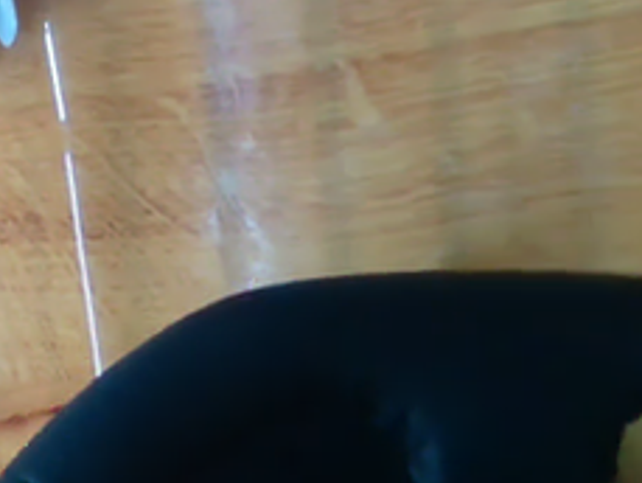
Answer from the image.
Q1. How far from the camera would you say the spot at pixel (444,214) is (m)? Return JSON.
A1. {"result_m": 0.413}

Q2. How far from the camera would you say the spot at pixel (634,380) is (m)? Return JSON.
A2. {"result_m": 0.278}

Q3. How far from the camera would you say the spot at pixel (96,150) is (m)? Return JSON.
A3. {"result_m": 0.457}

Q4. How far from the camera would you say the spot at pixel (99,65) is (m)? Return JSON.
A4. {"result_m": 0.452}

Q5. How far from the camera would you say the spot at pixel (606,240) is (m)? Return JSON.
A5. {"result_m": 0.395}

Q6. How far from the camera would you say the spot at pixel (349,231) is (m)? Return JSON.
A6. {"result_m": 0.424}

